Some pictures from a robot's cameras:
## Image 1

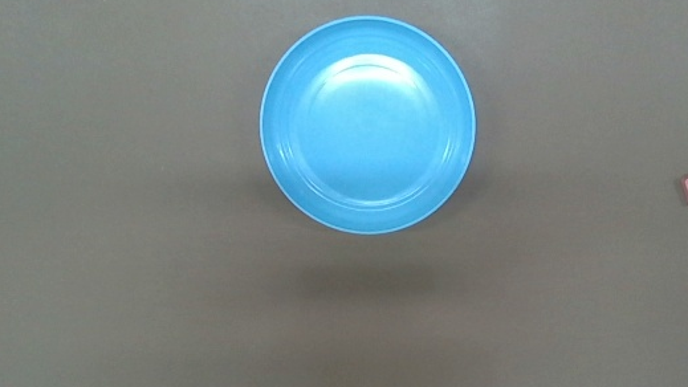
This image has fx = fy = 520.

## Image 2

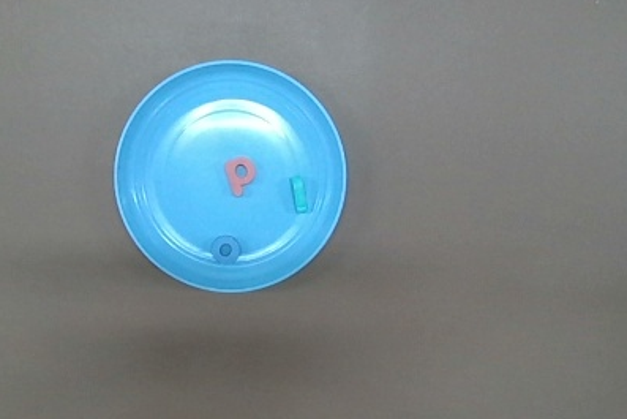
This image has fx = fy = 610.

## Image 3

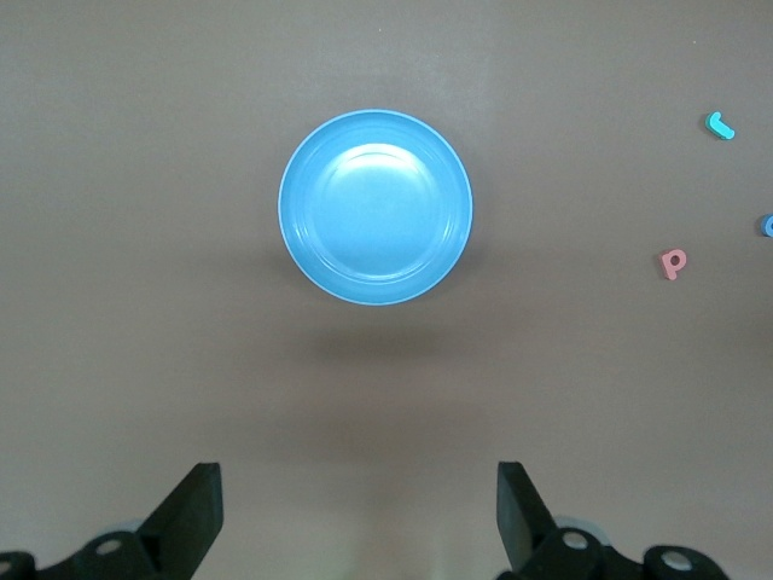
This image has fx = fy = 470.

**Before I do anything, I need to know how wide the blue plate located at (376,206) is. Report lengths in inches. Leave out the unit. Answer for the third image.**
7.8

